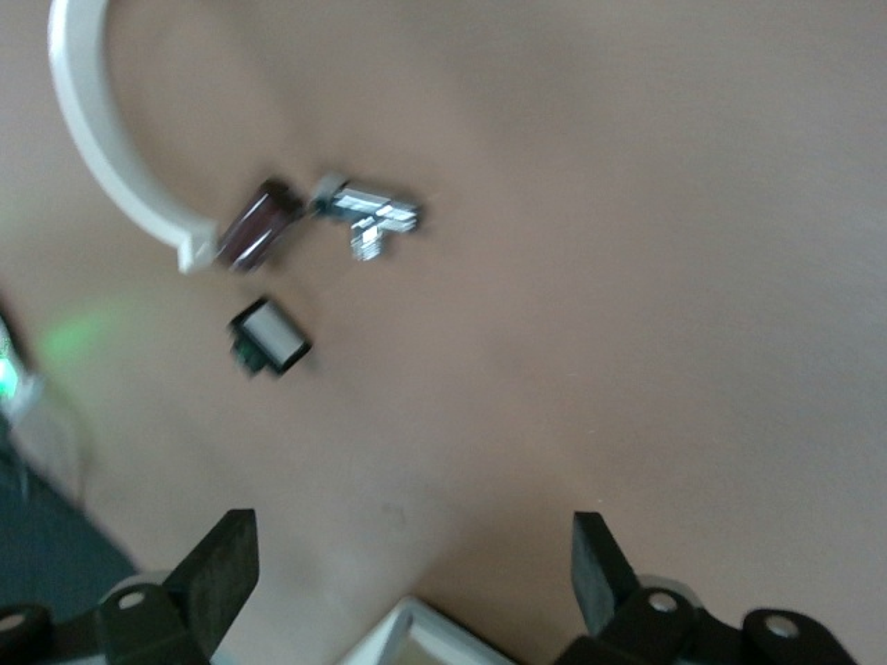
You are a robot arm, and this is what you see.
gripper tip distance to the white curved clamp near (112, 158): 323 mm.
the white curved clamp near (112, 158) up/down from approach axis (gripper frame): Up 161 mm.
